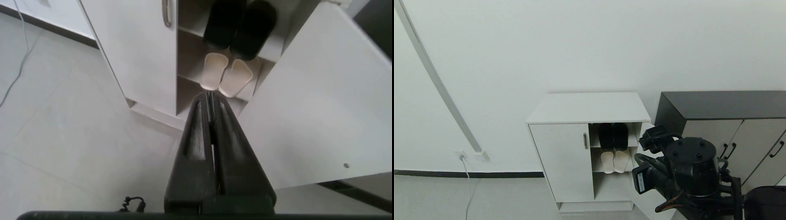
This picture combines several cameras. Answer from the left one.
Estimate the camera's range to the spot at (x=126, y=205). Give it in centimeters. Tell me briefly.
The spot at (x=126, y=205) lies at roughly 78.7 centimeters from the camera.

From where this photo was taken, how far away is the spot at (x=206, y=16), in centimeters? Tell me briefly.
From where the picture was taken, the spot at (x=206, y=16) is about 54.9 centimeters away.

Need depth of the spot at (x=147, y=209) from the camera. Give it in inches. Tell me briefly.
The spot at (x=147, y=209) has a depth from the camera of 31.2 inches.

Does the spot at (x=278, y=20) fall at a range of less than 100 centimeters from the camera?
yes

